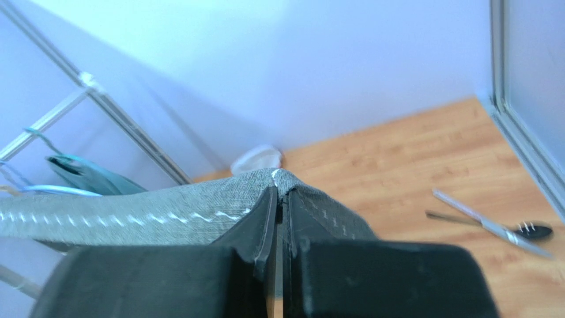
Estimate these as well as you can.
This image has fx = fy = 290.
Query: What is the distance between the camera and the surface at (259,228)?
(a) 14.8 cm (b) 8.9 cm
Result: (b) 8.9 cm
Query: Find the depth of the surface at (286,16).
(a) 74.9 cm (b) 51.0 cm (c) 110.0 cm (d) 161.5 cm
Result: (a) 74.9 cm
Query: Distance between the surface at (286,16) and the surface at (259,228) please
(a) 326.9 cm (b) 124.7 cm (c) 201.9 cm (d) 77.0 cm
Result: (d) 77.0 cm
